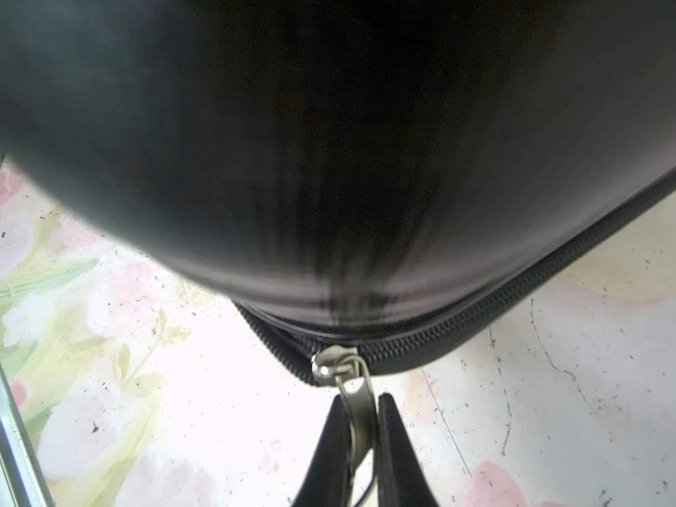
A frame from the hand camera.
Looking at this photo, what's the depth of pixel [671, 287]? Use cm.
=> It's 18.4 centimetres away.
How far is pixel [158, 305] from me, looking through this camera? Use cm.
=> It's 24.8 centimetres away.
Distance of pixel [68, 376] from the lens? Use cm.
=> Somewhere near 24.4 centimetres.
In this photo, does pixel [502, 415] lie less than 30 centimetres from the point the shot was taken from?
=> Yep
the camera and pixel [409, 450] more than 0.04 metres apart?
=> Yep
